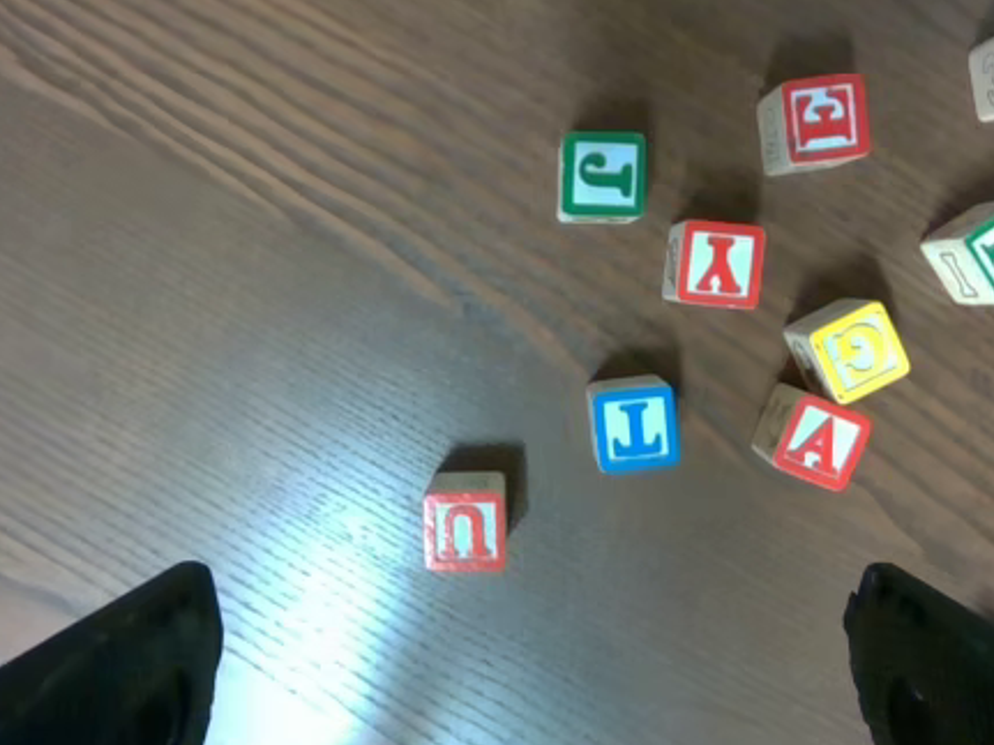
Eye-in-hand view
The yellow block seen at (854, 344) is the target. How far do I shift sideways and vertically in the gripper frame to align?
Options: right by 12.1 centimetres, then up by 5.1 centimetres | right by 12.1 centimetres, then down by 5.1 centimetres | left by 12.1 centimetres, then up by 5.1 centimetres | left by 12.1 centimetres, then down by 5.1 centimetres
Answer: right by 12.1 centimetres, then down by 5.1 centimetres
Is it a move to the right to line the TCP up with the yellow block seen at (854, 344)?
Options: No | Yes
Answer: Yes
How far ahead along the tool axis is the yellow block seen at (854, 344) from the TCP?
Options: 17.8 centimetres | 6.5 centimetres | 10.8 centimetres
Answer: 17.8 centimetres
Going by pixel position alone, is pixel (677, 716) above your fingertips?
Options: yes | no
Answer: no
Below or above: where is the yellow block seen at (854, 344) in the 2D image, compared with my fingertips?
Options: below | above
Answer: above
